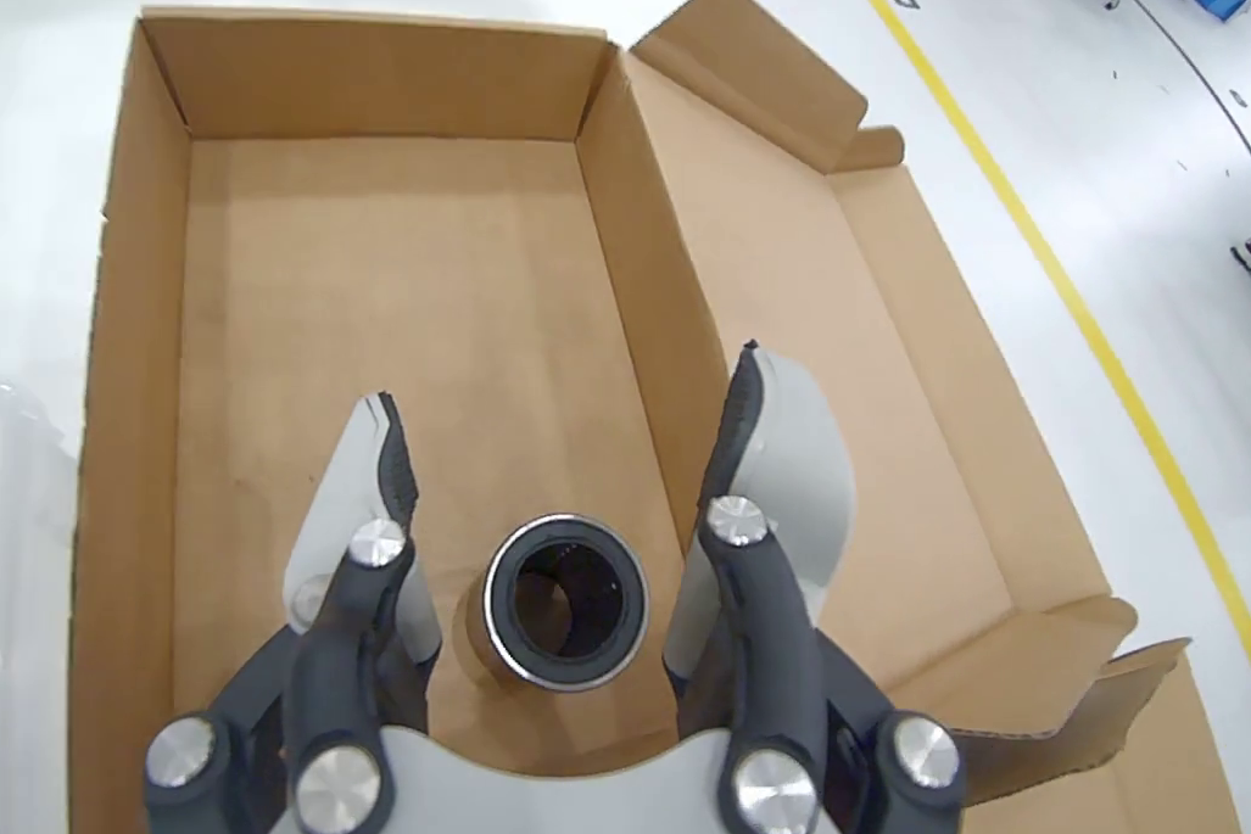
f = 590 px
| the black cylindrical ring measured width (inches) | 2 |
